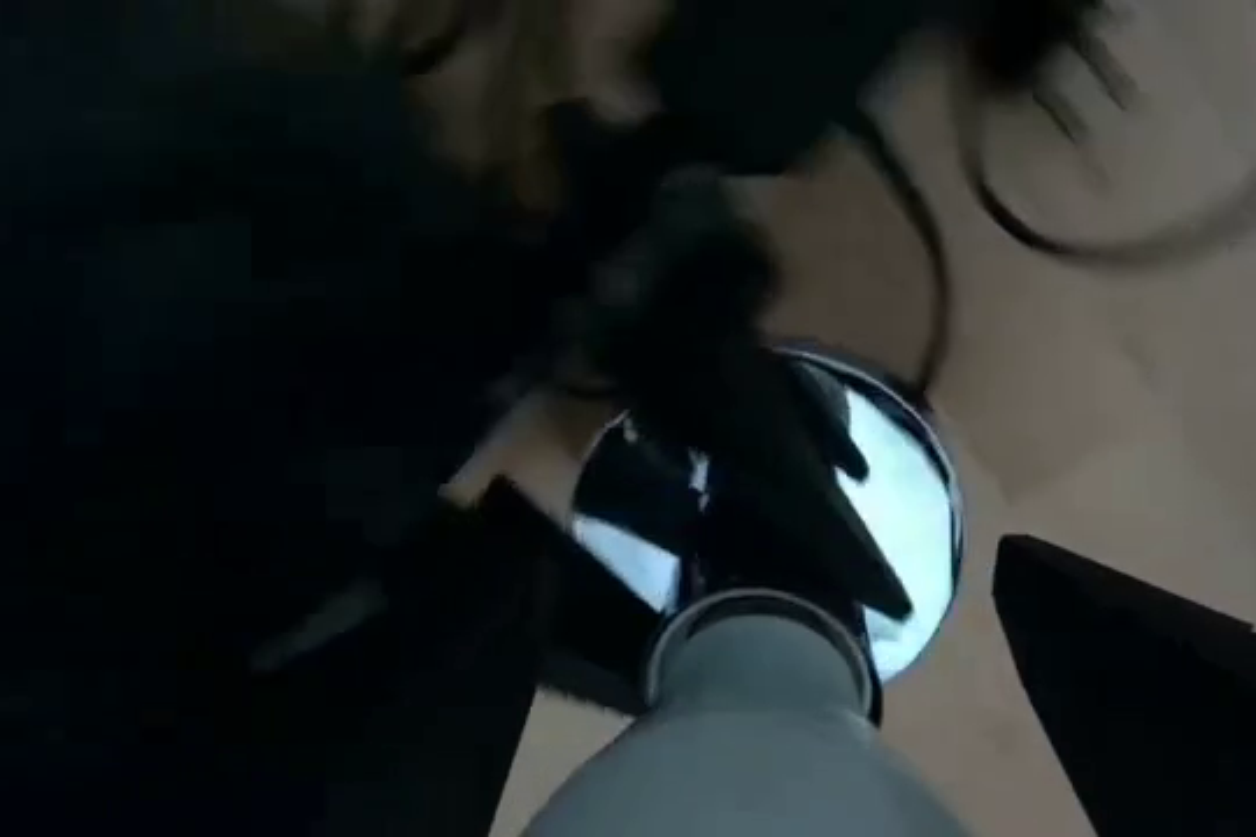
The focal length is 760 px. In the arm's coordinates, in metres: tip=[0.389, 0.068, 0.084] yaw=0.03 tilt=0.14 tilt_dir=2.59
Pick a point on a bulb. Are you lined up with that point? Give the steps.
Bulb: pixel (745, 749)
Where the gripper would land: (777, 505)
Error right in the picture ≈ -0.002 m
Error up in the picture ≈ -0.002 m
Picture right, in the arm's axes = (cos(yaw), sin(yaw)) = (cos(0.03), sin(0.03)) = (1.000, 0.030)
Picture up, in the arm's axes = (-sin(yaw), cos(yaw)) = (-0.030, 1.000)
Move = error right × picture right + error up × picture up = -0.002 × (1.000, 0.030) + (-0.002) × (-0.030, 1.000) = (-0.002, -0.002) m
Goal = tip + move = (0.389, 0.068) + (-0.002, -0.002) = (0.387, 0.066) m
Length of the move = √((-0.002)² + (-0.002)²) = 0.003 m
Lined up (within 0.02 m)? 0.003 < 0.02, so yes
